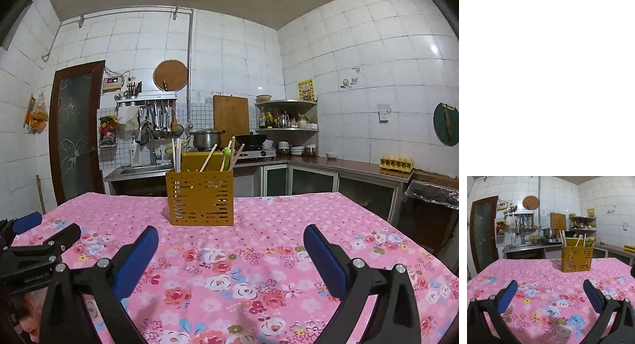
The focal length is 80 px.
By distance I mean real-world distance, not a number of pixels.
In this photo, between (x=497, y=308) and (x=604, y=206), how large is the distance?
7.590 ft

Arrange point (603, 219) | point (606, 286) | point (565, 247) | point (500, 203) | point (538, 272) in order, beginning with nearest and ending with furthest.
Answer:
point (606, 286), point (565, 247), point (538, 272), point (500, 203), point (603, 219)

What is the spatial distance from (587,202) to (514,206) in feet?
6.416

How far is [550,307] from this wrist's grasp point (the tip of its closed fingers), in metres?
0.116

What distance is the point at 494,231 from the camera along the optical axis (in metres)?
1.202

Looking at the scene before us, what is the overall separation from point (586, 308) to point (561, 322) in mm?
83

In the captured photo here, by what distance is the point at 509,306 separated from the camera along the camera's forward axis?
0.592 feet

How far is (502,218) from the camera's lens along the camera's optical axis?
1.193 meters

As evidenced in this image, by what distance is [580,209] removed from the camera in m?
1.984

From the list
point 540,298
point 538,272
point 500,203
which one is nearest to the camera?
point 540,298

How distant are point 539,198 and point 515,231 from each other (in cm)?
92.9

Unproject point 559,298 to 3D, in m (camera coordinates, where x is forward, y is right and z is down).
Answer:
(0.225, 0.025, 0.120)

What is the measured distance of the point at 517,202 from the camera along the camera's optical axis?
47.78 inches

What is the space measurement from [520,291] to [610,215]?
2140mm

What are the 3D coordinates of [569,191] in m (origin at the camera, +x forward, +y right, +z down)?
(1.656, 0.559, -1.993)

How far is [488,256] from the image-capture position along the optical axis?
1.277 m

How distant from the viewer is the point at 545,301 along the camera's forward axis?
214 millimetres

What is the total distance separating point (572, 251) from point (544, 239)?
111.1 cm

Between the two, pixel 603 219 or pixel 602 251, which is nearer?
pixel 602 251

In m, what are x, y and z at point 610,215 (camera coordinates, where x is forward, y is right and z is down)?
(1.268, 1.398, -1.031)

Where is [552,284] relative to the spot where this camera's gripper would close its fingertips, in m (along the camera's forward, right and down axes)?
(0.169, 0.006, 0.062)

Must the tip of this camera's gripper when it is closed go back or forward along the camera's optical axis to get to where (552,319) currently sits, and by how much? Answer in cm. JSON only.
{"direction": "forward", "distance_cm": 2.4}

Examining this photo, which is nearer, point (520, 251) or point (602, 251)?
point (520, 251)

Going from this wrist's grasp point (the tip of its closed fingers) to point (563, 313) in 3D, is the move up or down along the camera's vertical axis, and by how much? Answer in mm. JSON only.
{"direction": "down", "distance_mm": 107}

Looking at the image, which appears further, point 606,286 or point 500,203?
point 500,203

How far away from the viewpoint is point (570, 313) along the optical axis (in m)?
0.170

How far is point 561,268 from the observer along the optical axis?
437 mm
